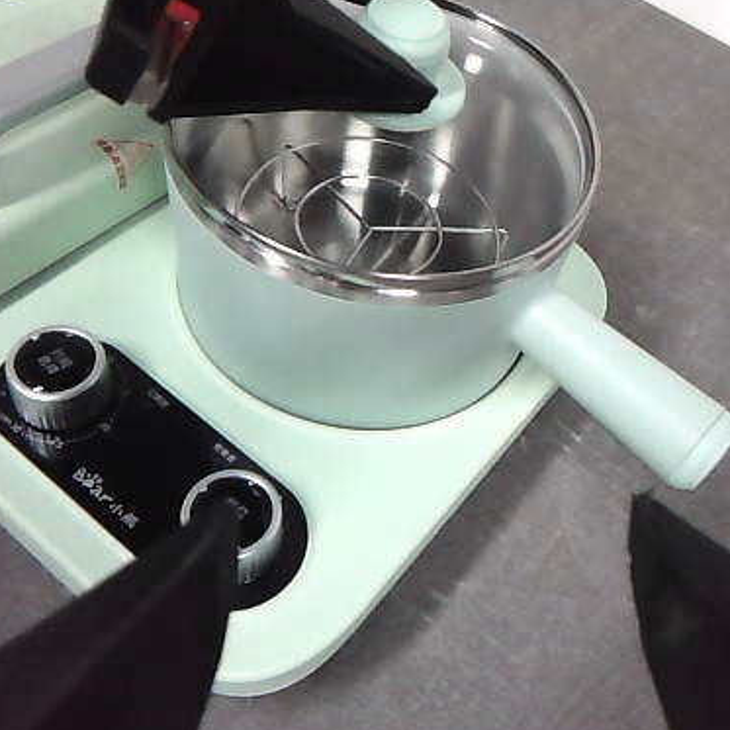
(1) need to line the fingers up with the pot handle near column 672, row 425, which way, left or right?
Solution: Right.
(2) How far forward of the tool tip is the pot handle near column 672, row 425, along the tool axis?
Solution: Approximately 0.154 metres.
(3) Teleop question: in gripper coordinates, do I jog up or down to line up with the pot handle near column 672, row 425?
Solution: Down.
